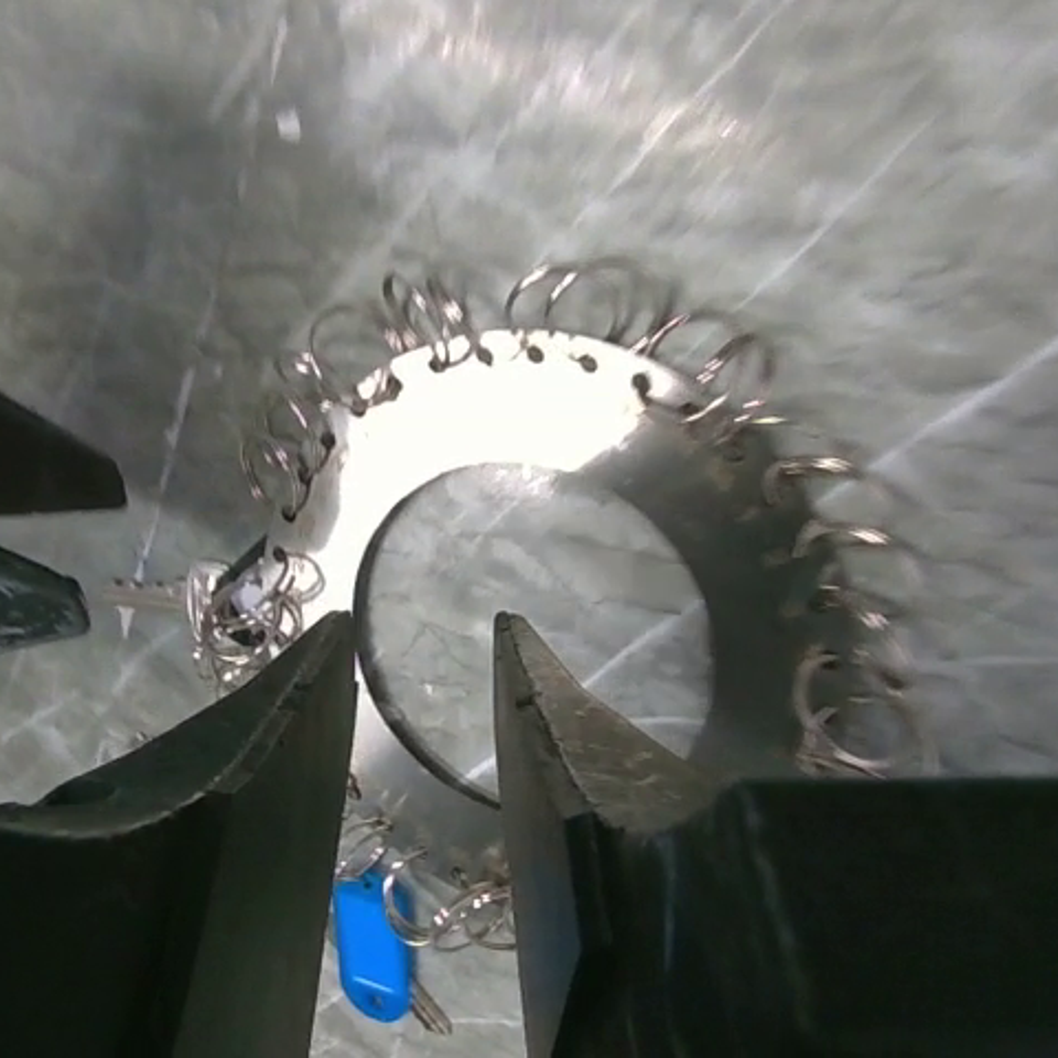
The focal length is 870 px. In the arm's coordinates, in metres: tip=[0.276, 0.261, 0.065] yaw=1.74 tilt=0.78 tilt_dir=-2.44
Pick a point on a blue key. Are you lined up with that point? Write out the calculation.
Blue key: at (373, 957)
Going straight down, the gripper lands at: (534, 561)
Gap right in the image ≈ -0.042 m
Gap up in the image ≈ -0.117 m
Image right, in the arm's axes = (cos(yaw), sin(yaw)) = (cos(1.74), sin(1.74)) = (-0.168, 0.986)
Image up, in the arm's axes = (-sin(yaw), cos(yaw)) = (-0.986, -0.168)
Move = gap right · image right + gap up · image up = -0.042 · (-0.168, 0.986) + (-0.117) · (-0.986, -0.168) = (0.122, -0.022) m
Goal = tip + move = (0.276, 0.261) + (0.122, -0.022) = (0.398, 0.239) m
Length of the move = √(0.122² + (-0.022)²) = 0.124 m
Lined up (within 0.02 m)? 0.124 ≥ 0.02, so no
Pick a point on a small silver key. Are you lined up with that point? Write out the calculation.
Small silver key: at (426, 1008)
Going straight down, the gripper lands at: (534, 561)
Gap right in the image ≈ -0.030 m
Gap up in the image ≈ -0.133 m
Image right, in the arm's axes = (cos(yaw), sin(yaw)) = (cos(1.74), sin(1.74)) = (-0.168, 0.986)
Image up, in the arm's axes = (-sin(yaw), cos(yaw)) = (-0.986, -0.168)
Move = gap right · image right + gap up · image up = -0.030 · (-0.168, 0.986) + (-0.133) · (-0.986, -0.168) = (0.136, -0.007) m
Goal = tip + move = (0.276, 0.261) + (0.136, -0.007) = (0.412, 0.254) m
Length of the move = √(0.136² + (-0.007)²) = 0.136 m
Lined up (within 0.02 m)? 0.136 ≥ 0.02, so no
